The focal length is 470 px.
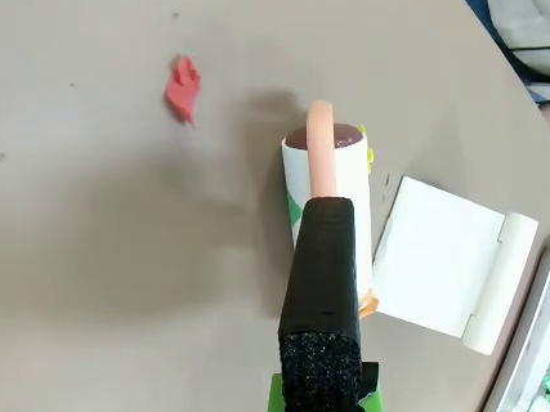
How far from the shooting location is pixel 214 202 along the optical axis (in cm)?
23.7

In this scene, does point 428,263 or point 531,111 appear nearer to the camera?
point 428,263

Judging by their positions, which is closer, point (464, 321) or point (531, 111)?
point (464, 321)

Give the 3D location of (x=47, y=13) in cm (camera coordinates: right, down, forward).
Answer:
(-9.1, -7.9, 16.2)

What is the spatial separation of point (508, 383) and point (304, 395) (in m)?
0.640

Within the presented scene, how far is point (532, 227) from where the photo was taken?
1.025 ft

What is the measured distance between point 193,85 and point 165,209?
60mm

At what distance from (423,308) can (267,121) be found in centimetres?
18.5

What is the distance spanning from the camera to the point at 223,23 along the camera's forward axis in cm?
21.6

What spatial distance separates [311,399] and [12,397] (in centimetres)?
15.8

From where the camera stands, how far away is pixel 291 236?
0.911 feet

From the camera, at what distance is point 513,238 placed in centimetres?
31.2

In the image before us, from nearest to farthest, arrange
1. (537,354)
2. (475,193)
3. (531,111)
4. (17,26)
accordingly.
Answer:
(17,26) < (475,193) < (531,111) < (537,354)

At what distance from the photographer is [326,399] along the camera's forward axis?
4.26 inches

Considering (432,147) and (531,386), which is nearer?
(432,147)

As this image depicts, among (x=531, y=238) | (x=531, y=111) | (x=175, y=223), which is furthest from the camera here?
(x=531, y=111)

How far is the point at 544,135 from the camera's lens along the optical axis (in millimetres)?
533

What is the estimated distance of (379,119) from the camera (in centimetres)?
30.7

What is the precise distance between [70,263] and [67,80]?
0.260 ft

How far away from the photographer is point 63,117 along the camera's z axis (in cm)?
17.8

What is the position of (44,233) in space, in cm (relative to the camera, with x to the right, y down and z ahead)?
(-9.9, 1.0, 18.3)

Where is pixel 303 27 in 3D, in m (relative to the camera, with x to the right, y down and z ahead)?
(0.015, -0.100, 0.248)

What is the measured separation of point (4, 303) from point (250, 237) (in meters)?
0.134
